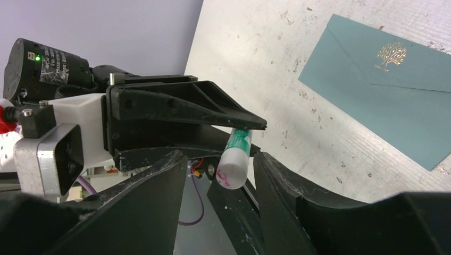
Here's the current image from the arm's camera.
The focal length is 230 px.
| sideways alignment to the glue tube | 0.4 inches to the right |
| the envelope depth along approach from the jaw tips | 6.2 inches |
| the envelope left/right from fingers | 8.0 inches to the right |
